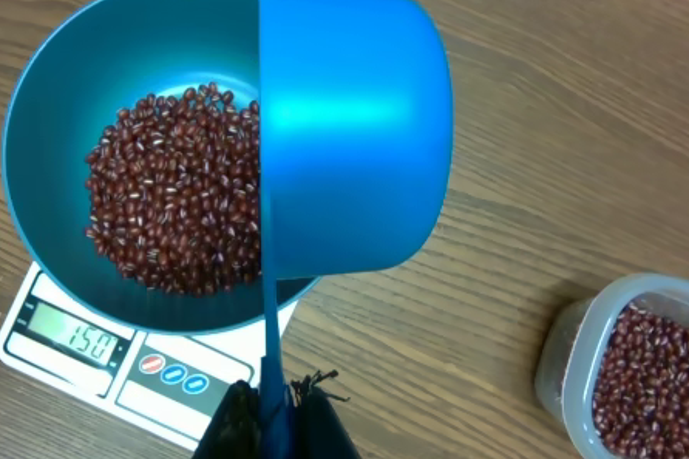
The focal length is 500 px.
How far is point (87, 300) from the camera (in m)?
0.223
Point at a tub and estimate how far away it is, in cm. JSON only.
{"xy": [666, 377], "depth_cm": 31.4}
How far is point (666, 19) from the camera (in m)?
0.376
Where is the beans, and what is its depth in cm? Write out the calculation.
Location: (172, 184)
Edges: (170, 97), (173, 293)
Apparent size = √((173 - 170)² + (293 - 97)²) = 196 px
Actual size ≈ 11.2 cm
Depth = focal length · actual size / apparent size = 500 · 11.2 / 196 = 28.6 cm
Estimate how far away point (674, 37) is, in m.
0.375
